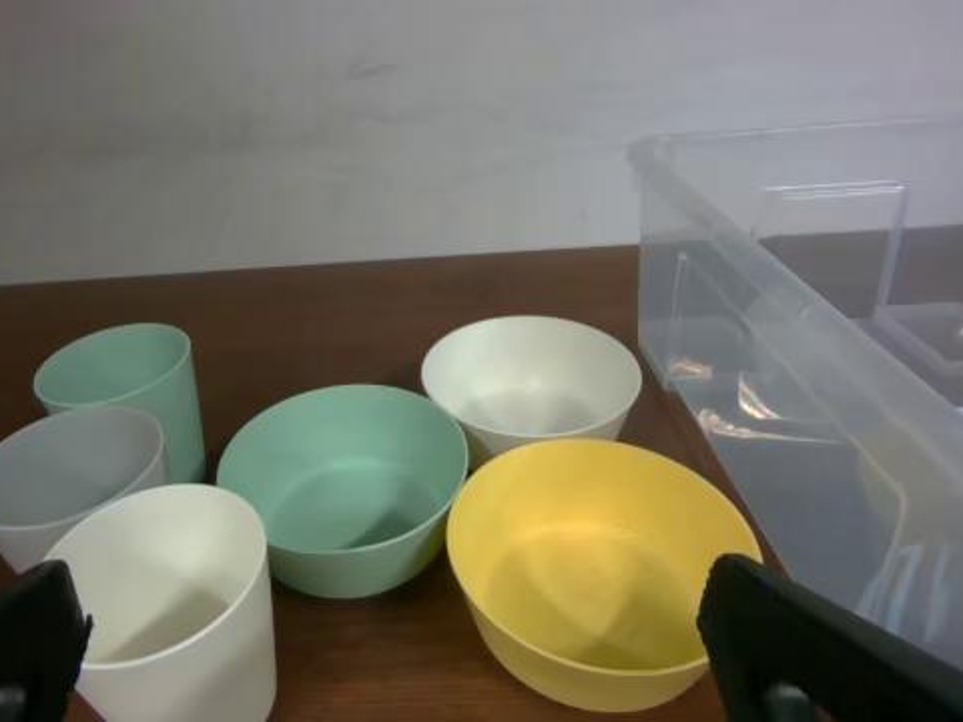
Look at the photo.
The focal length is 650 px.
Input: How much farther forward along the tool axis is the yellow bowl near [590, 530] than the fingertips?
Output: 17.7 centimeters from the fingertips.
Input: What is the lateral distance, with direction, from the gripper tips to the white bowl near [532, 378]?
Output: Roughly 8.5 centimeters to the right for the white bowl near [532, 378].
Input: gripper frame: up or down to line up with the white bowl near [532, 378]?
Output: To aim directly at the white bowl near [532, 378], the end effector must shift, in its own frame, down.
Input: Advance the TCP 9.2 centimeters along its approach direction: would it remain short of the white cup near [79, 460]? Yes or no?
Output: yes
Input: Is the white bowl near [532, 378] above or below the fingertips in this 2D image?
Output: In the 2D image, the white bowl near [532, 378] is above the fingertips.
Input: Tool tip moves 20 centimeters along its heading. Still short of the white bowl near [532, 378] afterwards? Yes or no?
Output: yes
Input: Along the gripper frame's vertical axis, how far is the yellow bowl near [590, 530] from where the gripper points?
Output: The gripper's vertical error to the yellow bowl near [590, 530], expressed in its own frame, is 14.0 centimeters down.
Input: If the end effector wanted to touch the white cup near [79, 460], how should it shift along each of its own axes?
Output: The fingertips will meet the white cup near [79, 460] after a gripper-frame move of 14.7 centimeters to the left, 9.9 centimeters down and 17.7 centimeters forward.
